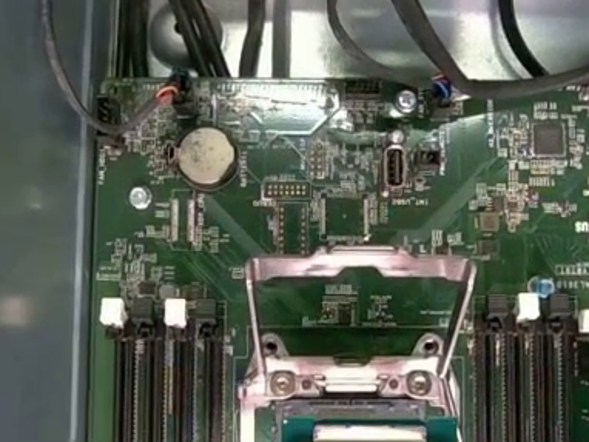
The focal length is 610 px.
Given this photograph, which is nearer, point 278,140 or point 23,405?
point 23,405

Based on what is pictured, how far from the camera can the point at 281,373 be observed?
0.20m

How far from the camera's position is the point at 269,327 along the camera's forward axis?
8.38 inches

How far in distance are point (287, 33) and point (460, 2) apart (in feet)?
0.23

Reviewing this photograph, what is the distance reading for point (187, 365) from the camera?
0.21m

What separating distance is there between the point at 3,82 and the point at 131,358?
96mm

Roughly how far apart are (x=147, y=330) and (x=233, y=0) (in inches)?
5.25

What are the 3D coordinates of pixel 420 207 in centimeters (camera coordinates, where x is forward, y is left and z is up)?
(21.6, -4.5, 0.5)

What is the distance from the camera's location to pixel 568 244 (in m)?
0.21

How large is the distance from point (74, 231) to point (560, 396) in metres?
0.17

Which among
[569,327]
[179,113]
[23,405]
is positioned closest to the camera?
[23,405]

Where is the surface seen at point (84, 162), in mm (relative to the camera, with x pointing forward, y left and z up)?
(216, 72, 20)

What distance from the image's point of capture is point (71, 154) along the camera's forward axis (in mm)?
208

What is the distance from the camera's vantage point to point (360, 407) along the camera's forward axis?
0.516ft

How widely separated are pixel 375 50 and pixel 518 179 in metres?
0.07

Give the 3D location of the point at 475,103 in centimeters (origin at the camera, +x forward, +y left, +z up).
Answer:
(22.0, -6.6, 4.3)

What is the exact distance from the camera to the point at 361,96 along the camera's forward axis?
0.723 feet

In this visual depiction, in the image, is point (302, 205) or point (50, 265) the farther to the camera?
point (302, 205)

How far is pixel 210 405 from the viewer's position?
208mm

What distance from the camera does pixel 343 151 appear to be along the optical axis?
22.0cm

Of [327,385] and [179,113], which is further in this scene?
[179,113]

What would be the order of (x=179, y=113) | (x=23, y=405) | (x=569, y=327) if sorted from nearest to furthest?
(x=23, y=405)
(x=569, y=327)
(x=179, y=113)

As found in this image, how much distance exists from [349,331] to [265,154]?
6.9 centimetres
